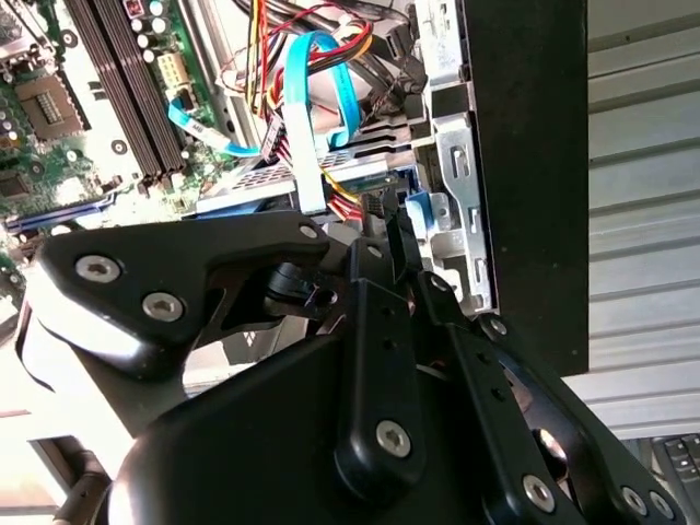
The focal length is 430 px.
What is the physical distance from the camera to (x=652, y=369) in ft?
1.294

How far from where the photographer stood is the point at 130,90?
296mm

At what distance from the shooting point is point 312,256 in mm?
112

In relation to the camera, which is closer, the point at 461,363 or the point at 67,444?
the point at 461,363

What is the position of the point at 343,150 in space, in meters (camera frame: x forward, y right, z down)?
(0.220, -0.002, -0.056)

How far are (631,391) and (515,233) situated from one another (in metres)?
0.352

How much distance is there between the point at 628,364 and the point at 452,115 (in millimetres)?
363

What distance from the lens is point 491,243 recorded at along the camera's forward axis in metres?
0.162

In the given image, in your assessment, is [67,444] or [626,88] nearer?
[626,88]

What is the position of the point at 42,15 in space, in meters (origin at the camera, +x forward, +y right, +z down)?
(0.283, -0.202, -0.161)

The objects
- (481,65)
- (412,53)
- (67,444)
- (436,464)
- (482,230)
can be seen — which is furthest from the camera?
(67,444)

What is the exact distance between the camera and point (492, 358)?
97 millimetres

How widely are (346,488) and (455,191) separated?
0.119 metres

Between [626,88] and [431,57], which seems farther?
[626,88]

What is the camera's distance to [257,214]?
4.31 inches

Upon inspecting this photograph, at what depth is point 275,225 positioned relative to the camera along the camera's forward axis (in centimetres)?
11.0

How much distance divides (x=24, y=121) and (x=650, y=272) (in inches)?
19.75

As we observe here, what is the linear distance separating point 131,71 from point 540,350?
30.0cm

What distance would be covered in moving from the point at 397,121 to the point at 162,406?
238 millimetres

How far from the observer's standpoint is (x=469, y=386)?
0.280ft

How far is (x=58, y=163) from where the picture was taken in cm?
33.1

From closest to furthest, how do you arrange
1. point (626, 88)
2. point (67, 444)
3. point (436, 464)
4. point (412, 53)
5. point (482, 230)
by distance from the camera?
point (436, 464), point (482, 230), point (412, 53), point (626, 88), point (67, 444)

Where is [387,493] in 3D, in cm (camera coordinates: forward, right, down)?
(6.2, 0.6, 3.3)
